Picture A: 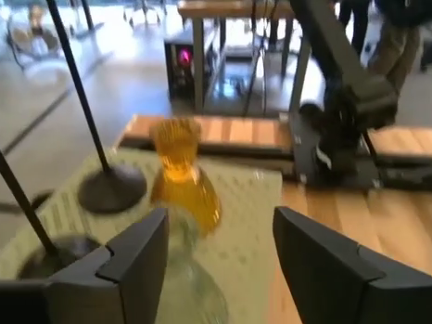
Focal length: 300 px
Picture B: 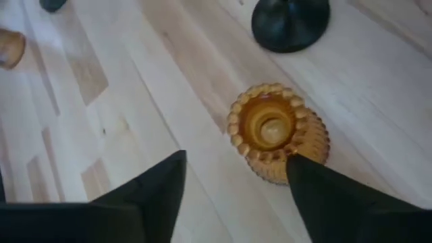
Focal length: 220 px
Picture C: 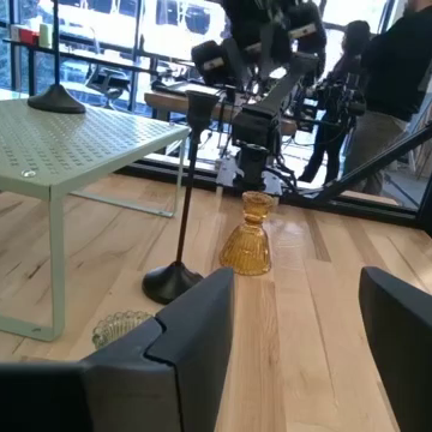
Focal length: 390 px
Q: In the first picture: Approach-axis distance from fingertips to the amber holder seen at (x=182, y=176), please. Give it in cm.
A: Roughly 12.5 cm
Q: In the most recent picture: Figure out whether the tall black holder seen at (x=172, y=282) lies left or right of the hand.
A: Left
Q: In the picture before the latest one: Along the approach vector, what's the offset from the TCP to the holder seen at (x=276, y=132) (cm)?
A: Roughly 0.6 cm
